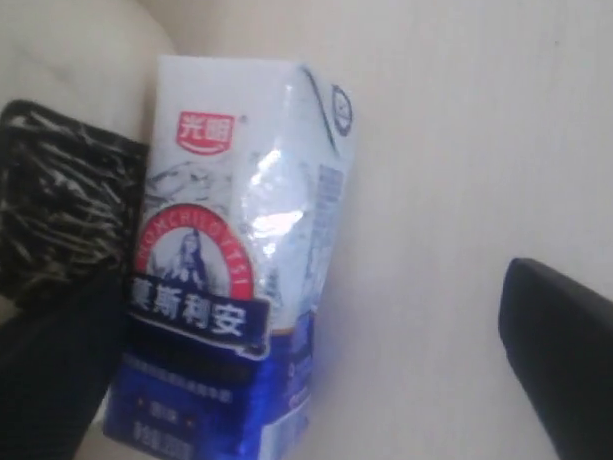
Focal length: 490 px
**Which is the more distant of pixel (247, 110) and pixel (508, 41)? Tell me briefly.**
Pixel (508, 41) is further away.

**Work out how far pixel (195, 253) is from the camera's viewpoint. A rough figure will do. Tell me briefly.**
Roughly 12 cm from the viewpoint.

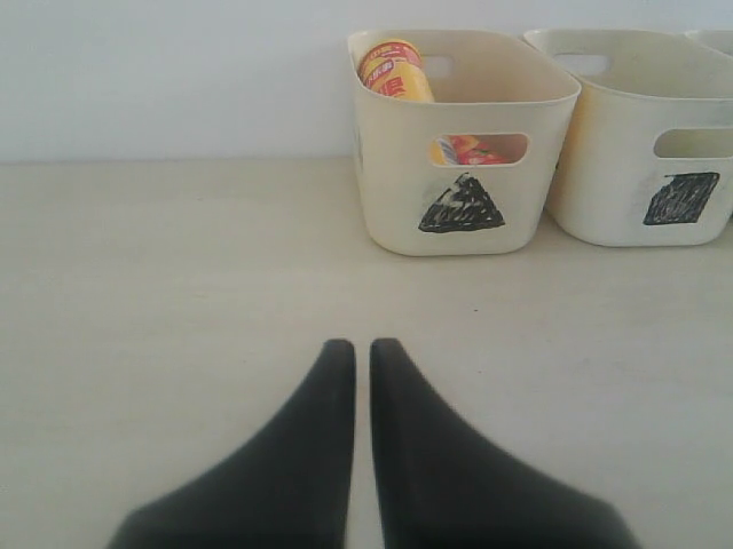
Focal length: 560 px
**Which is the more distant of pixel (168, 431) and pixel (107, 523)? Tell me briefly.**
Pixel (168, 431) is further away.

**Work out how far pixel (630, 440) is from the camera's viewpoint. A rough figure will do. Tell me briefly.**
Roughly 34 cm from the viewpoint.

